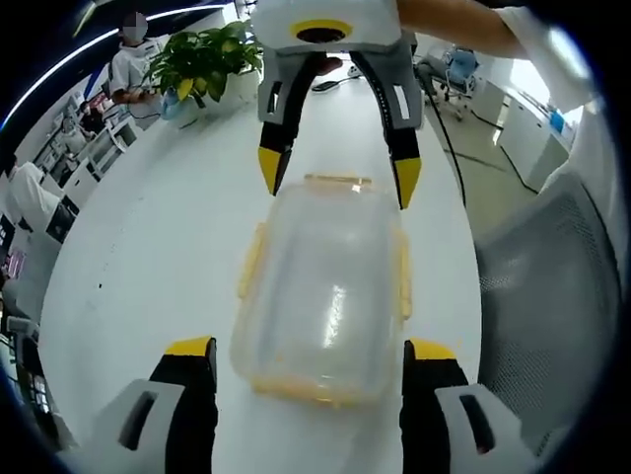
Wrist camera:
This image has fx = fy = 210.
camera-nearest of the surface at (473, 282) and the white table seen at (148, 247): The surface at (473, 282)
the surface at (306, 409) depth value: 14.4 centimetres
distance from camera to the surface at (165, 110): 44.5 centimetres
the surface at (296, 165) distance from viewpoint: 30.9 centimetres
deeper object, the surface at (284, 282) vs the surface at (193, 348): The surface at (284, 282)
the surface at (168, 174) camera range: 36.5 centimetres
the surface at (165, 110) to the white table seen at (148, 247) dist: 52.7 centimetres
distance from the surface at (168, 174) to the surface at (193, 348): 43.8 centimetres
